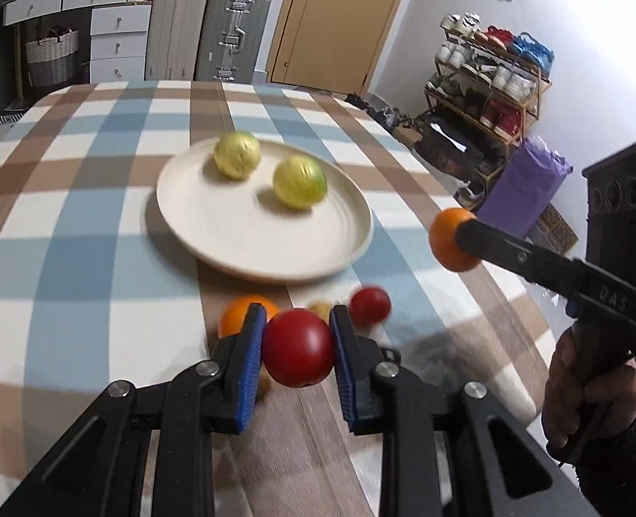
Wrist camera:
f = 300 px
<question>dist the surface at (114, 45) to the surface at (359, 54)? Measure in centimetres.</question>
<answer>about 195.0 centimetres</answer>
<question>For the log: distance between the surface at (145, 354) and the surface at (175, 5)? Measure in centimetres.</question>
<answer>about 171.1 centimetres</answer>
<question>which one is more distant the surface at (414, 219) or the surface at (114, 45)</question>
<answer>the surface at (114, 45)</answer>
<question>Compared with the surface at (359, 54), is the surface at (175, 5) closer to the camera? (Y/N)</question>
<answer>Y</answer>
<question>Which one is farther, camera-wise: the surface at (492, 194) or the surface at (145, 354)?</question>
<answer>the surface at (492, 194)</answer>
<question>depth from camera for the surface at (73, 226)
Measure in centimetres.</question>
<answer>about 18.7 centimetres</answer>
